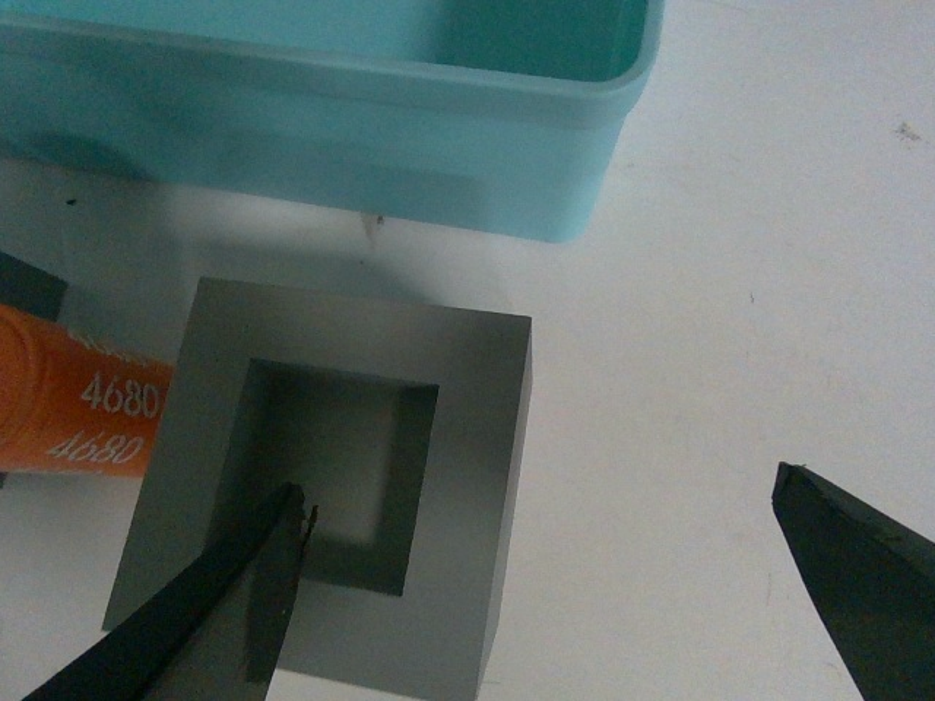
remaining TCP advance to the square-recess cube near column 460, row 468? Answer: 1.3 inches
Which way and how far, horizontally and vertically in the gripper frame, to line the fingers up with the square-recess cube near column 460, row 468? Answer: 0.4 inches to the left and 0.9 inches down
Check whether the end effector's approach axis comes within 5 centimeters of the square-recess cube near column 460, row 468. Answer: yes
